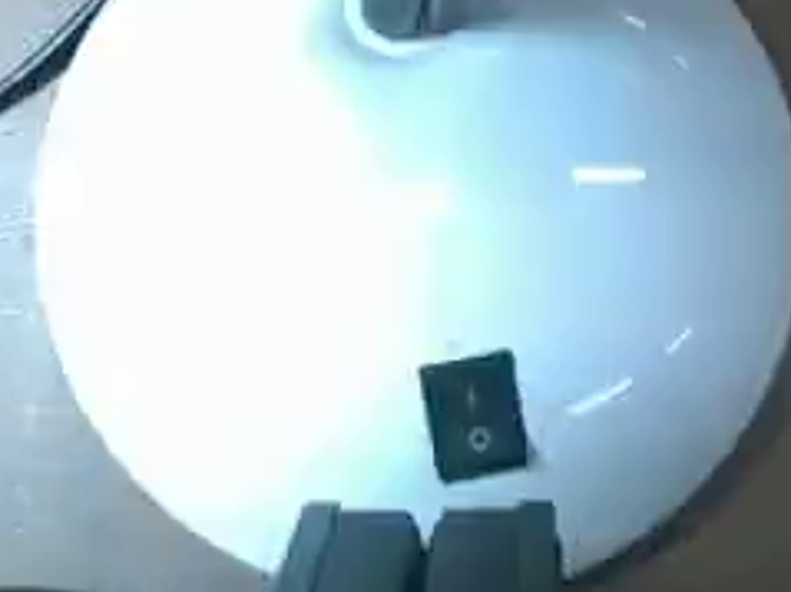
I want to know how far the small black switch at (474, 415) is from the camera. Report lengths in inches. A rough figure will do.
8 inches.
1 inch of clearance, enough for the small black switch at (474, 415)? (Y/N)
Y.
